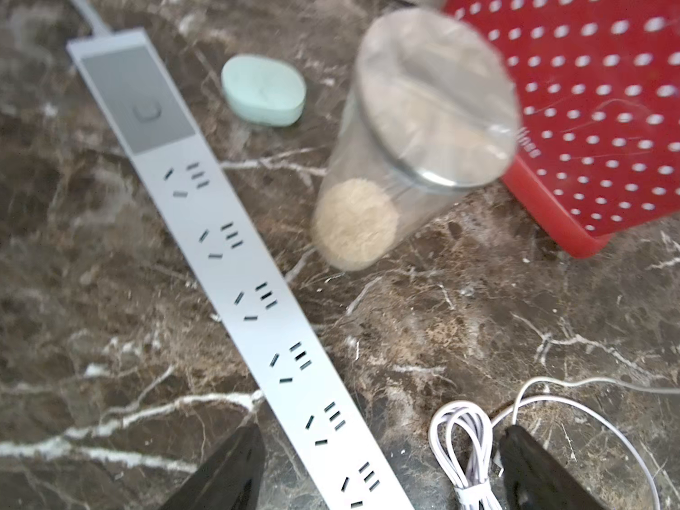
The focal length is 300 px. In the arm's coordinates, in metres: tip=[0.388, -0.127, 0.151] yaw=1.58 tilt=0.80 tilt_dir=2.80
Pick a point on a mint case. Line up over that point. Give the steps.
Mint case: at (262, 91)
Going straight down, the gripper lands at: (322, 401)
Offset right in the picture ~ -0.055 m
Offset up in the picture ~ 0.205 m
Picture right, in the arm's axes = (cos(yaw), sin(yaw)) = (cos(1.58), sin(1.58)) = (-0.009, 1.000)
Picture up, in the arm's axes = (-sin(yaw), cos(yaw)) = (-1.000, -0.009)
Move = offset right * picture right + offset up * picture up = -0.055 * (-0.009, 1.000) + 0.205 * (-1.000, -0.009) = (-0.205, -0.057) m
Target = tip + move = (0.388, -0.127) + (-0.205, -0.057) = (0.183, -0.184) m
Distance to move = sqrt((-0.205)**2 + (-0.057)**2) = 0.213 m
Lined up before moving (within 0.02 m)? 0.213 >= 0.02, so no
